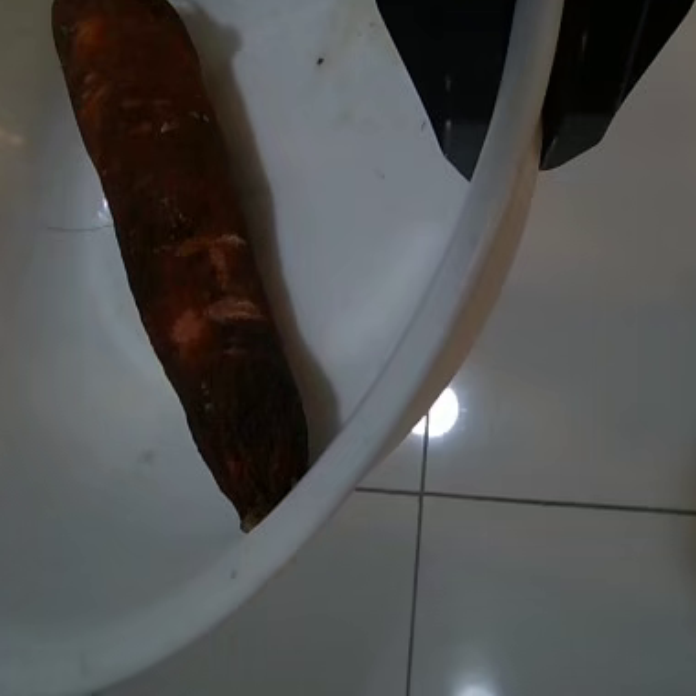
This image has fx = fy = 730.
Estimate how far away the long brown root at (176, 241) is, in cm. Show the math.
True size ≈ 2.3 cm
Endpoints: (124, 259), (244, 220)
Size in the image = √((244 - 124)² + (259 - 220)²) = 126 px
Distance = focal length × true size / size in the image = 730 × 2.3 / 126 = 13.3 cm
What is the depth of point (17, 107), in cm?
17.4
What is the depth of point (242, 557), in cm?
8.2
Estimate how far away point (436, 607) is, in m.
0.593
